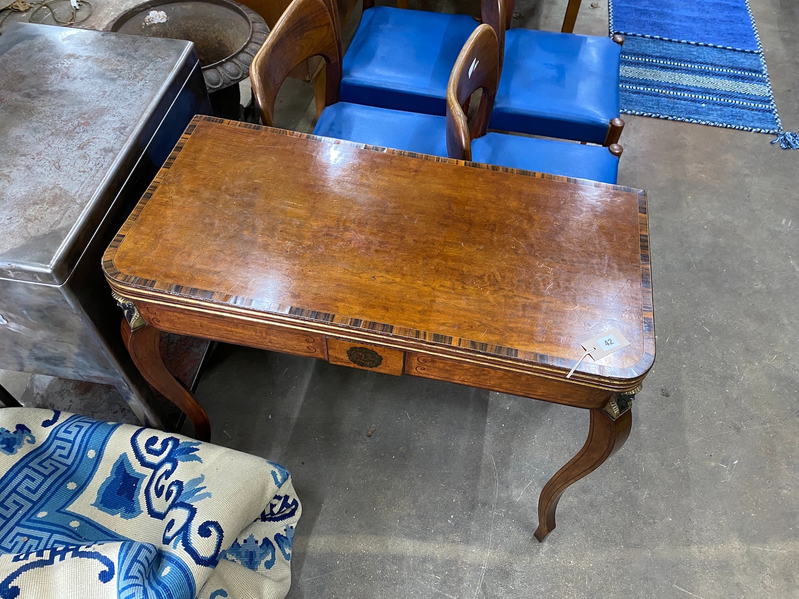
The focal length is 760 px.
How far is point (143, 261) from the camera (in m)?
1.251
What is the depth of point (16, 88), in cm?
150.0
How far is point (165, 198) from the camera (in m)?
1.343
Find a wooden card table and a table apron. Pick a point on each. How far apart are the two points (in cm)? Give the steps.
Wooden card table: pixel (391, 272), depth: about 126.1 cm
Table apron: pixel (388, 354), depth: about 124.3 cm
Offset across the image: about 13.5 cm
Depth offset = 126.1 - 124.3 = 1.8 cm
Distance = sqrt(offset across the image^2 + depth offset^2) = sqrt(13.5^2 + 1.8^2) = 13.6 cm
